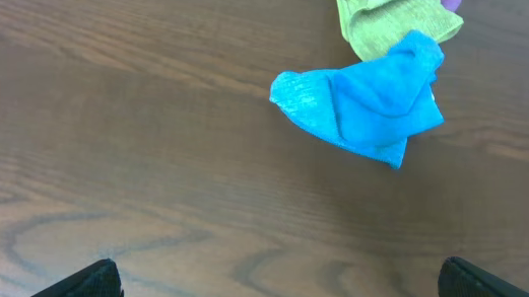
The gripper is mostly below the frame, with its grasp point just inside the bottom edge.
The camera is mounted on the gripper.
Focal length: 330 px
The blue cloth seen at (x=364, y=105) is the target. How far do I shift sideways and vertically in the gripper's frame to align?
Right by 112 mm; down by 36 mm.
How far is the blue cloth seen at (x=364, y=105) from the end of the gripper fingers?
360 mm.
